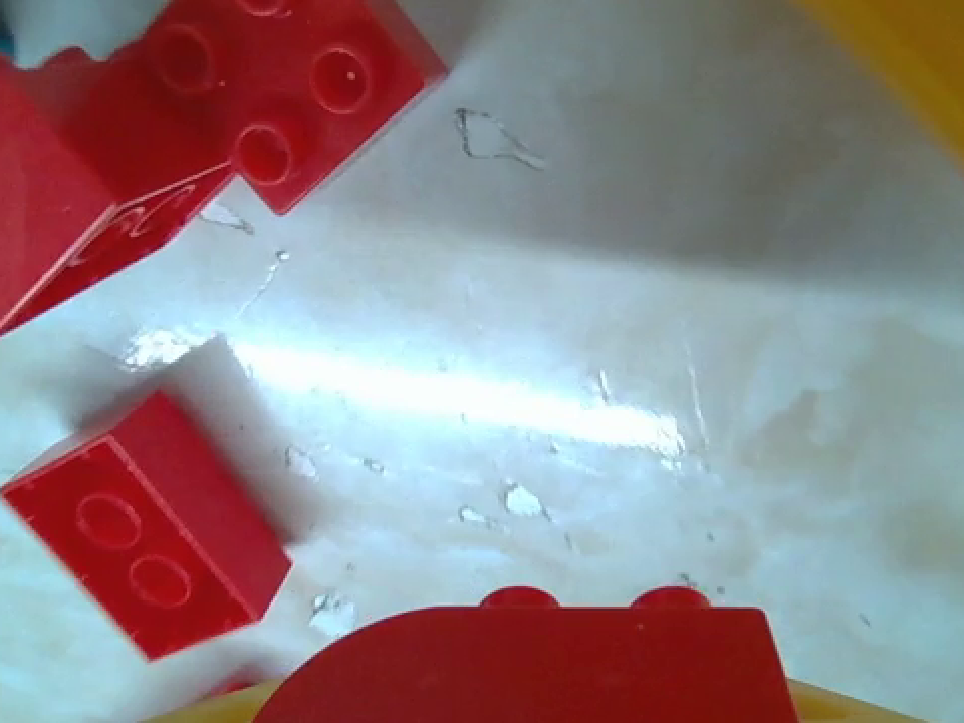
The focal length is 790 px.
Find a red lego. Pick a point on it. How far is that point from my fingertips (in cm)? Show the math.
Where the fingertips would meet: at (505, 716), depth ≈ 9.3 cm
Red lego: at (131, 501), depth ≈ 15.0 cm
Ahead = object depth - fingertip depth = 15.0 - 9.3 = 5.7 cm
Right of the fingertips ≈ -7.1 cm
Down from the fingertips ≈ -1.9 cm
Total distance = sqrt(ahead^2 + right^2 + down^2) = sqrt(5.7^2 + (-7.1)^2 + (-1.9)^2) = 9.3 cm
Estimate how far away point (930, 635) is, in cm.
16.8
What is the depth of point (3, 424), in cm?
17.3
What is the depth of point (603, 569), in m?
0.170
